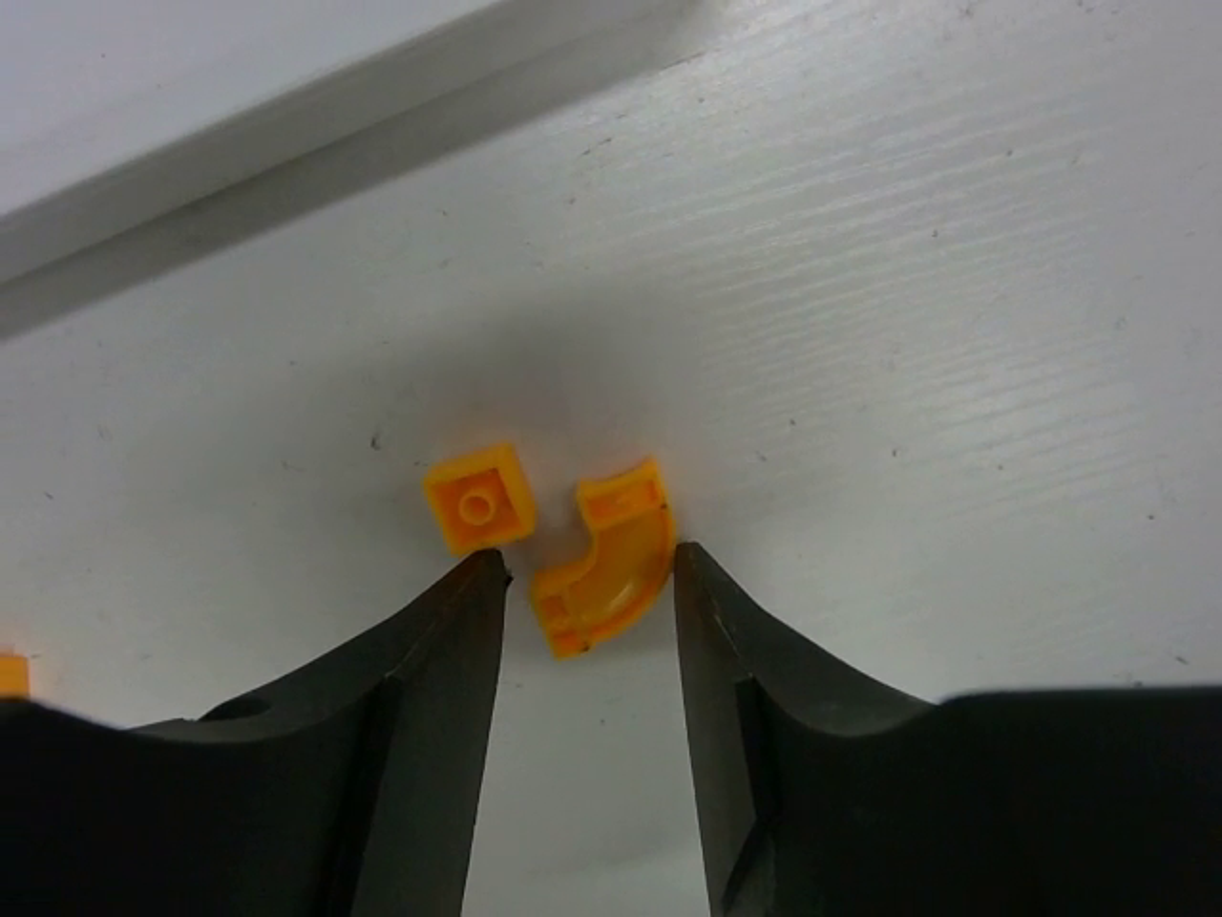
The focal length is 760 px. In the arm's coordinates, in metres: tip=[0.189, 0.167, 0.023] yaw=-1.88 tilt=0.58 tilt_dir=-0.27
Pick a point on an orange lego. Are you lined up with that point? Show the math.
Orange lego: at (478, 491)
Where the gripper would land: (588, 561)
Offset right in the image ≈ -0.018 m
Offset up in the image ≈ 0.017 m
Image right, in the arm's axes = (cos(yaw), sin(yaw)) = (cos(-1.88), sin(-1.88)) = (-0.304, -0.953)
Image up, in the arm's axes = (-sin(yaw), cos(yaw)) = (0.953, -0.304)
Move = offset right · image right + offset up · image up = -0.018 · (-0.304, -0.953) + 0.017 · (0.953, -0.304) = (0.022, 0.012) m
Target = tip + move = (0.189, 0.167) + (0.022, 0.012) = (0.211, 0.179) m
Length of the move = √(0.022² + 0.012²) = 0.025 m
Lined up (within 0.02 m)? 0.025 ≥ 0.02, so no
